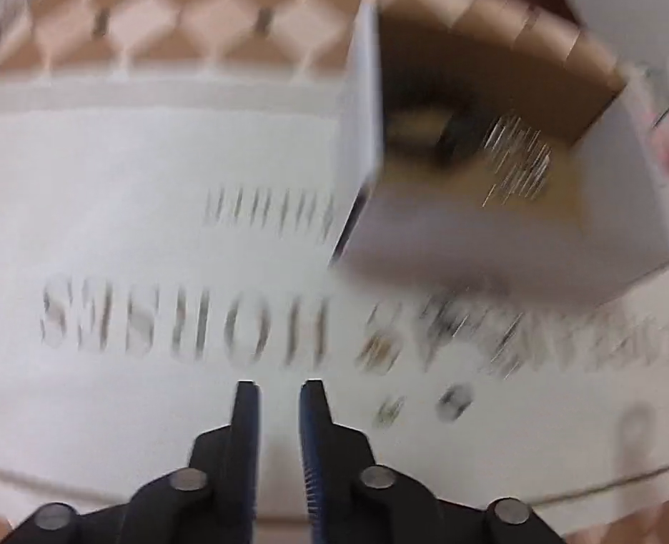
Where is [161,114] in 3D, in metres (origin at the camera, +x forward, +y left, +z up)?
(0.231, 0.099, 0.093)

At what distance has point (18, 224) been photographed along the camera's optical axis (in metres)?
0.192

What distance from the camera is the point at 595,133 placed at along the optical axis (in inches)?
10.04

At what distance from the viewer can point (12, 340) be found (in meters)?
0.172

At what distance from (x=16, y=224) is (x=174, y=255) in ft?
0.316

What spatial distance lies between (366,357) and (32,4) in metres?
0.379

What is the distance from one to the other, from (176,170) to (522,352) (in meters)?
0.210

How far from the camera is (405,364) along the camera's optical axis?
206 millimetres

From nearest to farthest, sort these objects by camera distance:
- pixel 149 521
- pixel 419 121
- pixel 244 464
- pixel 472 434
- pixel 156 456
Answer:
pixel 149 521, pixel 244 464, pixel 156 456, pixel 472 434, pixel 419 121

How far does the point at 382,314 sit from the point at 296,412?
6.2 cm

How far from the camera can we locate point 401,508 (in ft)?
0.232

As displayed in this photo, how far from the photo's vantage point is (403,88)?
0.794ft

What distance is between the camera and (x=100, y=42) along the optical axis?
0.805 feet

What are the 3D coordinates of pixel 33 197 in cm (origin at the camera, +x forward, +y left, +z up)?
(19.9, 16.5, 4.3)

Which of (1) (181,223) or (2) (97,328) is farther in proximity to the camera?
(1) (181,223)

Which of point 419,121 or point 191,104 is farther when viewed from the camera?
point 419,121

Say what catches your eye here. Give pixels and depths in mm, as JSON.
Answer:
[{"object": "white cloth", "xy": [126, 223], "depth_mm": 205}, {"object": "box", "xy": [477, 230], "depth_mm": 174}]

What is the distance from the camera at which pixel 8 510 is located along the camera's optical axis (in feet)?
0.468
